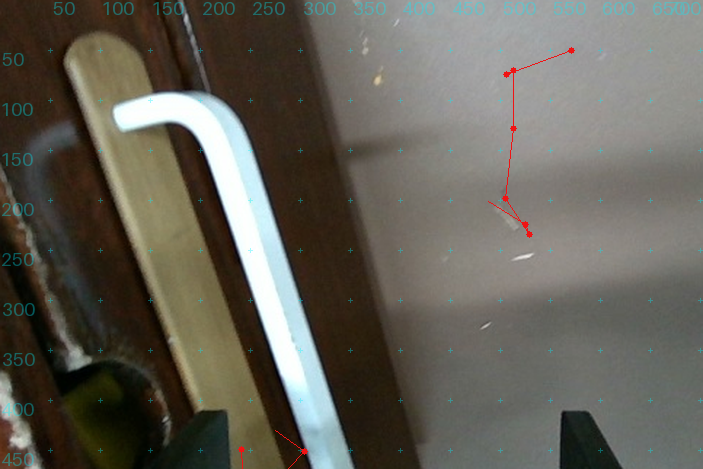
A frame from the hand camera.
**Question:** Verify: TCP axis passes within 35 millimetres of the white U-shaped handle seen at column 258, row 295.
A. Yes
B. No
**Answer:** B

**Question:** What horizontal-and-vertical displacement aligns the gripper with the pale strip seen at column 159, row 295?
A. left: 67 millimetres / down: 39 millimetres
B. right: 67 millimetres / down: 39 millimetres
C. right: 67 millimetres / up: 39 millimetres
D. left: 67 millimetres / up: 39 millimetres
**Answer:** D

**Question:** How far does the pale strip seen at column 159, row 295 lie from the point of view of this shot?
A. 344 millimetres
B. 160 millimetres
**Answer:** B

